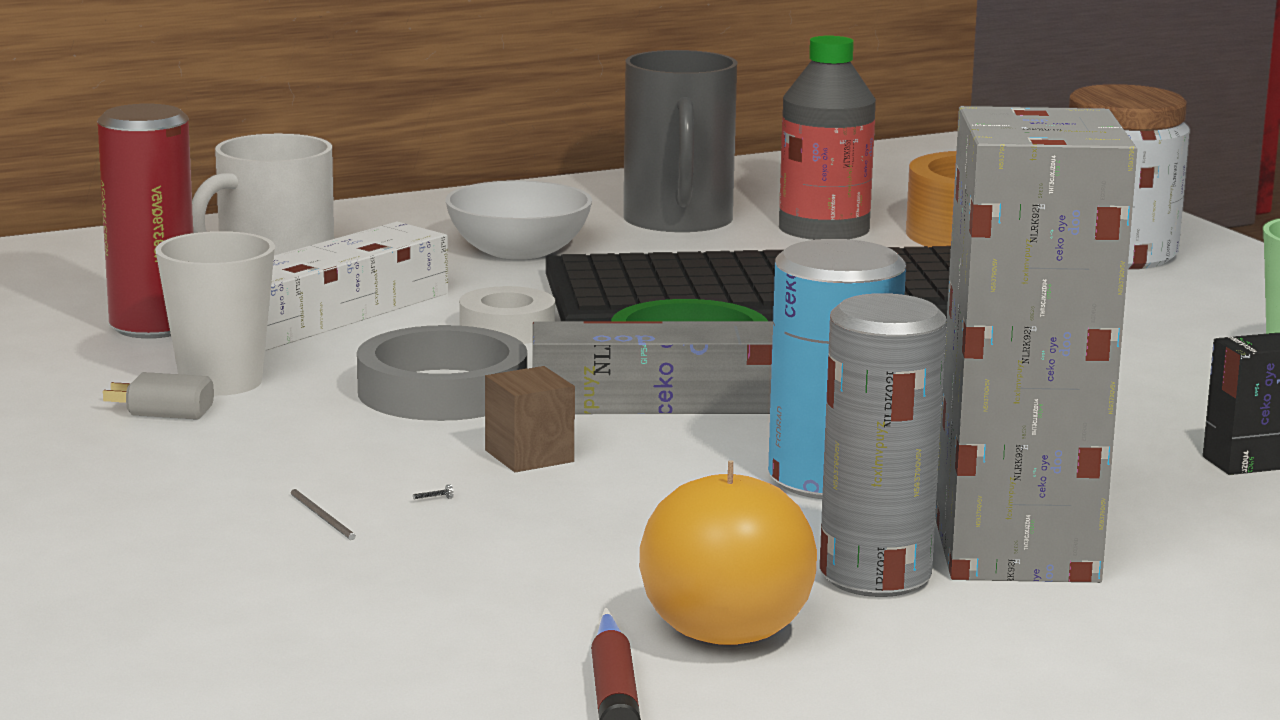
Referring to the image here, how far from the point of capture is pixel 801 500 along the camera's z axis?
1.277 meters

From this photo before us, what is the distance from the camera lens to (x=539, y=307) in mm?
1514

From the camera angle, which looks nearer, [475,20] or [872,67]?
[475,20]

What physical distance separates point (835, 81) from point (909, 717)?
29.13 inches

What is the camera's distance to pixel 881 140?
2.007m

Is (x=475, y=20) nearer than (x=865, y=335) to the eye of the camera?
No

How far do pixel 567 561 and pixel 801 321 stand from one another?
171 mm

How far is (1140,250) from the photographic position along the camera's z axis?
1.666m

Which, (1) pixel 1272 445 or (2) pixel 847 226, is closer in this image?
(1) pixel 1272 445

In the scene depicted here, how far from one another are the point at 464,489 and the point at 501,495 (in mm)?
21

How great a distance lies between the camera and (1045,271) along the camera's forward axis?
1134 millimetres

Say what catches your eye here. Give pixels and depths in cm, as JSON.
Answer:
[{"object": "mug", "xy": [272, 189], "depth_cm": 160.3}]

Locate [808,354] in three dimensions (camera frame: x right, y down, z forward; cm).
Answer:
(8.4, -0.3, 125.3)

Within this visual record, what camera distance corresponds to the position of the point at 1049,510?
117.2cm

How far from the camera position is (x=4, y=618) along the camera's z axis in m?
1.128

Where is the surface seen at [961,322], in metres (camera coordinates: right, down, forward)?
(0.149, -0.017, 1.162)

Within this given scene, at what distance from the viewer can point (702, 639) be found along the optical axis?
1.099 metres

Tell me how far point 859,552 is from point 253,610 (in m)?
0.279
